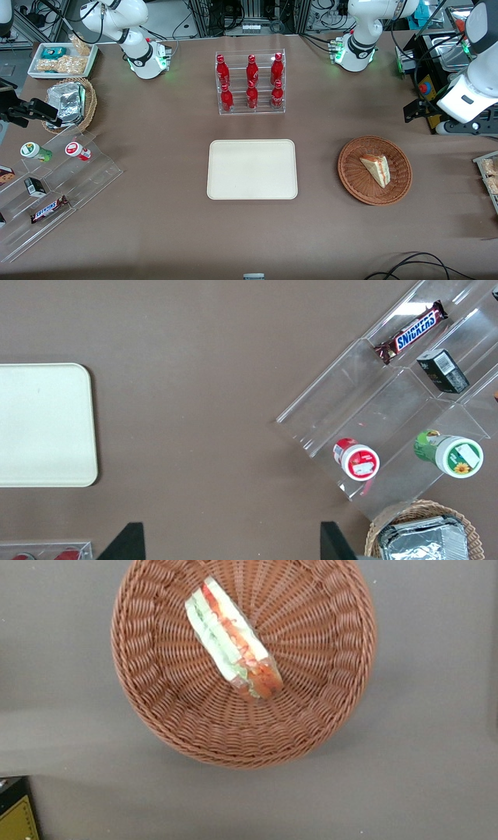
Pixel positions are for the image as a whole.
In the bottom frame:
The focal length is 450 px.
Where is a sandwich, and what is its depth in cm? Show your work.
Pixel: (233, 639)
Endpoints: (194, 590), (269, 696)
Span in pixels = √((269 − 194)² + (696 − 590)²) = 130 px
Physical span ≈ 13.9 cm
Depth = focal length × physical span ÷ span in pixels = 450 × 13.9 ÷ 130 = 48.1 cm
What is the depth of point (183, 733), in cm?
53.7
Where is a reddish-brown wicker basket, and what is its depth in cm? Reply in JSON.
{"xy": [317, 657], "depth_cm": 54.3}
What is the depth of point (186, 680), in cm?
55.5
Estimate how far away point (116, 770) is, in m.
0.601
